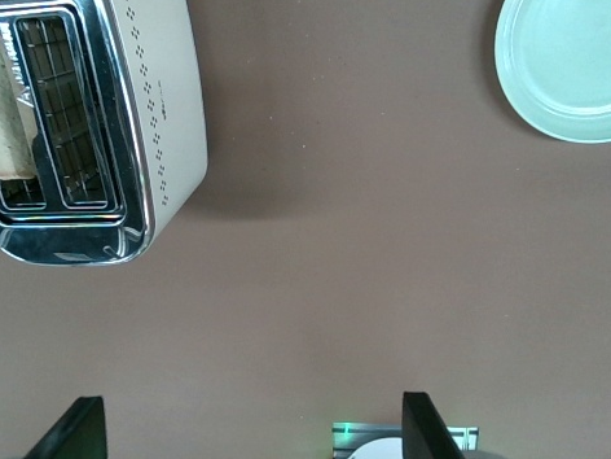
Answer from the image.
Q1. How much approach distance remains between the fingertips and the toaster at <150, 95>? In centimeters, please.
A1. 23.4 cm

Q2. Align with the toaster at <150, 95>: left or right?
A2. Left

